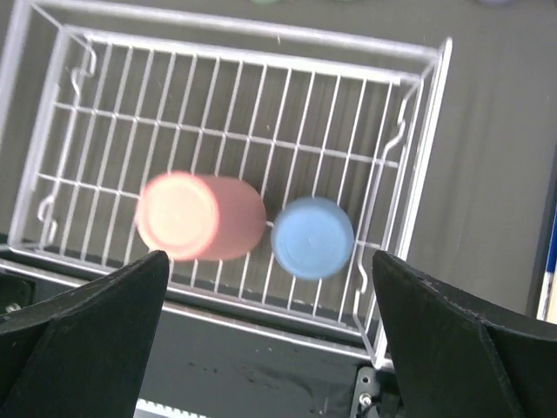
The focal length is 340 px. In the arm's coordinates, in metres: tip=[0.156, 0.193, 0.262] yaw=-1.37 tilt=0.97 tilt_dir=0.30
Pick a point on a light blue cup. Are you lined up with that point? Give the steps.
Light blue cup: at (312, 235)
Going straight down, the gripper lands at: (290, 252)
Gap right in the picture ≈ 0.016 m
Gap up in the picture ≈ 0.012 m
Picture right, in the arm's axes = (cos(yaw), sin(yaw)) = (cos(-1.37), sin(-1.37)) = (0.199, -0.980)
Picture up, in the arm's axes = (-sin(yaw), cos(yaw)) = (0.980, 0.199)
Move = gap right × picture right + gap up × picture up = 0.016 × (0.199, -0.980) + 0.012 × (0.980, 0.199) = (0.015, -0.013) m
Goal = tip + move = (0.156, 0.193) + (0.015, -0.013) = (0.171, 0.180) m
Length of the move = √(0.015² + (-0.013)²) = 0.01985 m
Lined up (within 0.02 m)? 0.01985 < 0.02, so yes
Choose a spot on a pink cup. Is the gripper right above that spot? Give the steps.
Pink cup: at (192, 217)
Going straight down, the gripper lands at: (290, 252)
Gap right in the picture ≈ -0.064 m
Gap up in the picture ≈ 0.023 m
Picture right, in the arm's axes = (cos(yaw), sin(yaw)) = (cos(-1.37), sin(-1.37)) = (0.199, -0.980)
Picture up, in the arm's axes = (-sin(yaw), cos(yaw)) = (0.980, 0.199)
Move = gap right × picture right + gap up × picture up = -0.064 × (0.199, -0.980) + 0.023 × (0.980, 0.199) = (0.010, 0.067) m
Goal = tip + move = (0.156, 0.193) + (0.010, 0.067) = (0.166, 0.260) m
Length of the move = √(0.010² + 0.067²) = 0.068 m
Lined up (within 0.02 m)? 0.068 ≥ 0.02, so no
